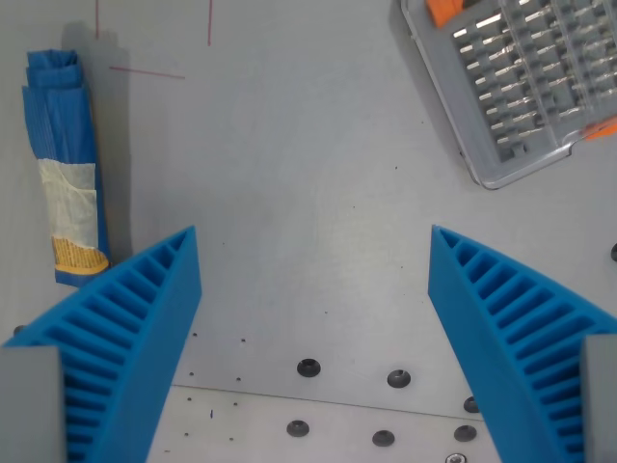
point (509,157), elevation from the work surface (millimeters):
16
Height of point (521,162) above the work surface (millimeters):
17
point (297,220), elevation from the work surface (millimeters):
0
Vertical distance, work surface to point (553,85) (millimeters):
17
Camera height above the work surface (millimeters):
361
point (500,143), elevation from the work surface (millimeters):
15
